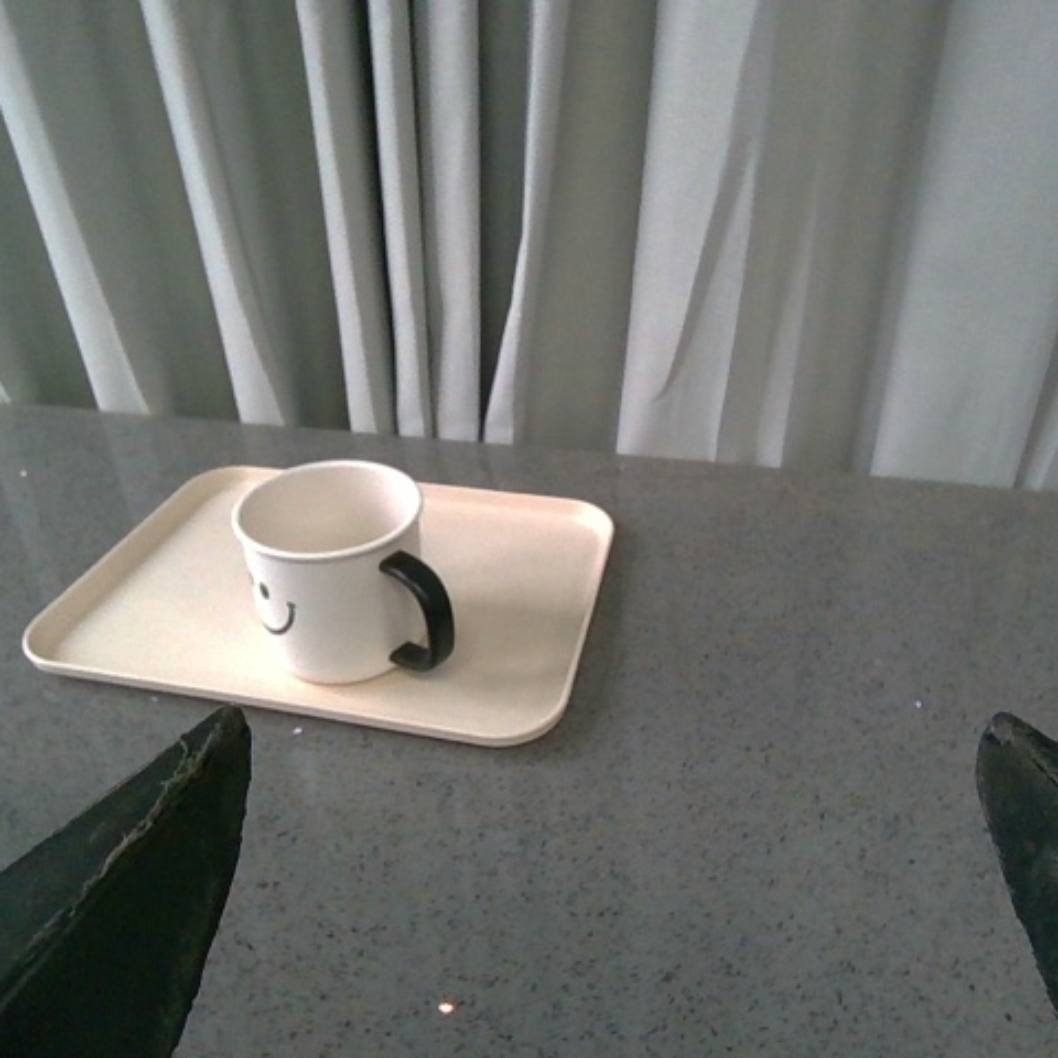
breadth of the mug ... 8.4 centimeters.
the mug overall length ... 11.8 centimeters.
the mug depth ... 41.7 centimeters.
